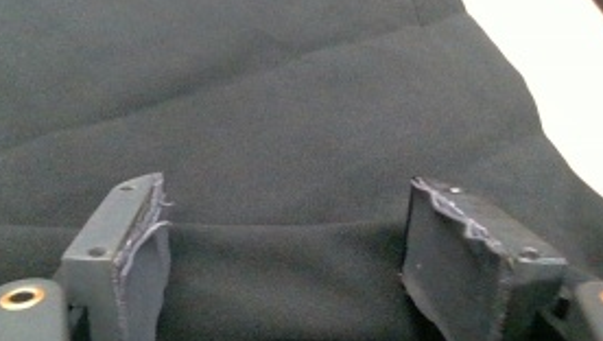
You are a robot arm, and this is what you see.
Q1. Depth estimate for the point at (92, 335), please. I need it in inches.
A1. 3 inches.

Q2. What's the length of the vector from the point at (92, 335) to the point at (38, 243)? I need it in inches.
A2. 2 inches.

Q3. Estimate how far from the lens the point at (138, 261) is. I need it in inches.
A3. 3 inches.

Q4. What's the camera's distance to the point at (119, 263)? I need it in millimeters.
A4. 69 millimeters.

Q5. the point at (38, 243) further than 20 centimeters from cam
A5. No.

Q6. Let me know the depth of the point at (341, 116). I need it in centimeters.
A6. 16 centimeters.

